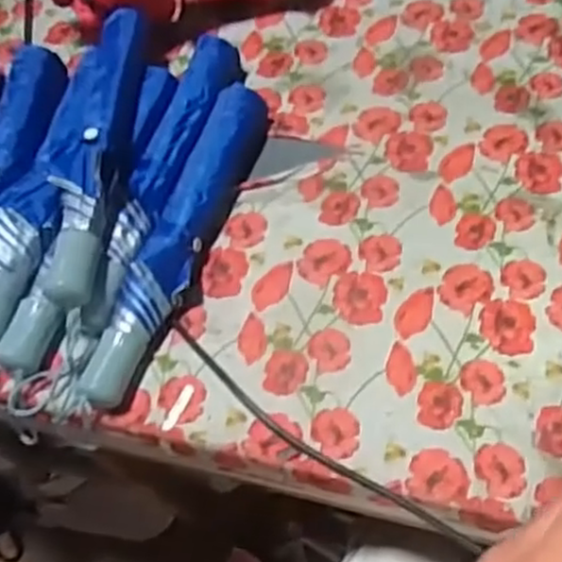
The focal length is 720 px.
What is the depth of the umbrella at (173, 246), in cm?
67.0
